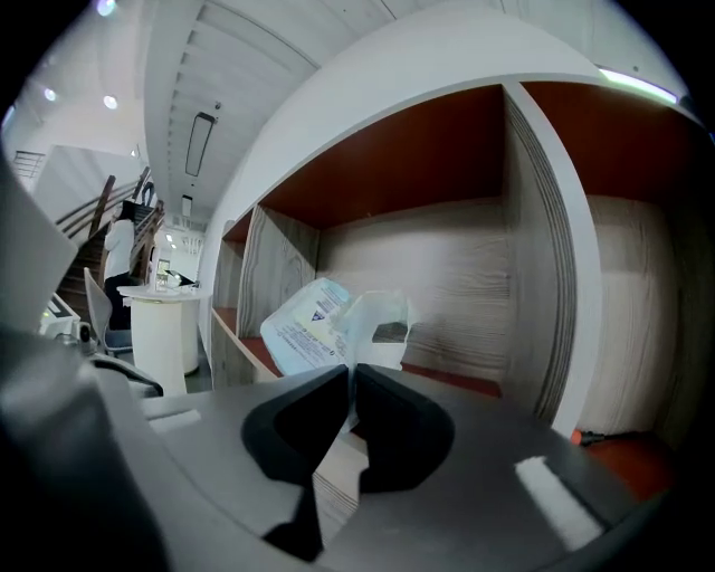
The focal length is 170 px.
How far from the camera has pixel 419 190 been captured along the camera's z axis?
0.173 metres

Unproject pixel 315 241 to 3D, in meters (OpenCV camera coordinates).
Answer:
(-0.080, -0.081, 0.309)

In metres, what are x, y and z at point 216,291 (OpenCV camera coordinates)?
(-0.401, 0.018, 0.397)

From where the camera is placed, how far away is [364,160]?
0.451 ft

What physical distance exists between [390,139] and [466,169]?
0.078 metres

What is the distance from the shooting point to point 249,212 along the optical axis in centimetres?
25.2

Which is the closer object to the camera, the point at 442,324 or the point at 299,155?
the point at 442,324

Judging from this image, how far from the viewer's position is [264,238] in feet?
0.754

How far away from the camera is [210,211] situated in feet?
9.908

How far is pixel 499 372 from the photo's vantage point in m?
0.130

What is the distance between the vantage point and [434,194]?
175mm

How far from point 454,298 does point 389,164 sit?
0.154 meters

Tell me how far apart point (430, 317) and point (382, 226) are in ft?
0.469

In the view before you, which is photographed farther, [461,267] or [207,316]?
[207,316]

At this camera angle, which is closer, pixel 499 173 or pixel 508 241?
pixel 499 173

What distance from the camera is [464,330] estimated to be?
160mm

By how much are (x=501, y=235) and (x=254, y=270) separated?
313 mm
